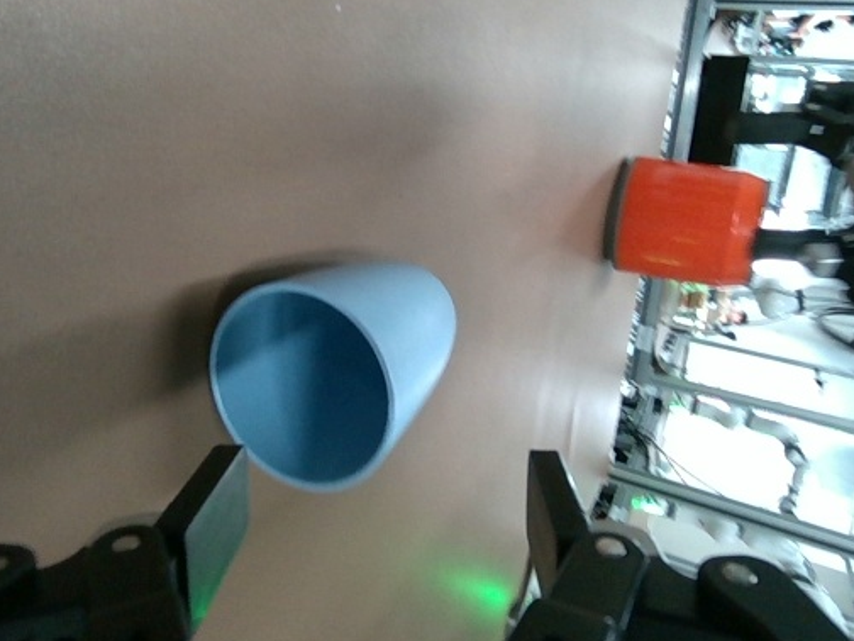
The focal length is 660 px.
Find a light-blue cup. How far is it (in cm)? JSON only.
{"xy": [327, 362], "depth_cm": 31.0}
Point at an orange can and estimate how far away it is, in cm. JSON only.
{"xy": [685, 219], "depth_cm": 88.4}
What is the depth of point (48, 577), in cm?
10.9
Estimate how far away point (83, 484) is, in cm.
21.3
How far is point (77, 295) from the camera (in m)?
0.199
